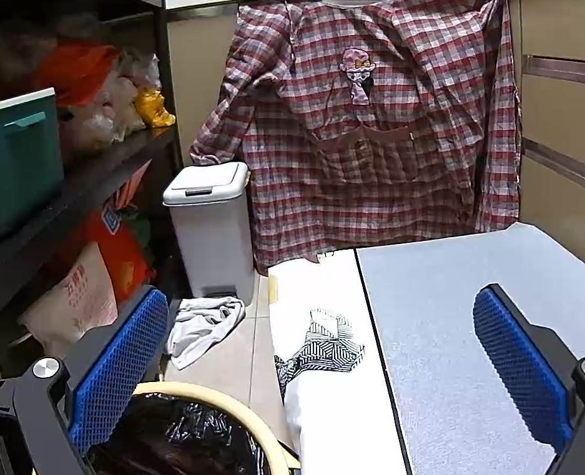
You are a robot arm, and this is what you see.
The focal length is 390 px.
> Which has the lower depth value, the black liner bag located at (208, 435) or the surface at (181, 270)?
The black liner bag located at (208, 435) is closest.
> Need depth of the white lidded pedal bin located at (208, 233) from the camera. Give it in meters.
Somewhere near 0.925 meters.
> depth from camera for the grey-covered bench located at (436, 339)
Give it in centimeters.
It's about 42.3 centimeters away.
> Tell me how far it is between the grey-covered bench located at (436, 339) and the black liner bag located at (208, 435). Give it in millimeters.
Around 282 millimeters, point to point.
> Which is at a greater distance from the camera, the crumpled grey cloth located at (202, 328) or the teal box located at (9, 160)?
That's the crumpled grey cloth.
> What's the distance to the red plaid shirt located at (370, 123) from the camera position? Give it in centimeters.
About 96.1 centimeters.
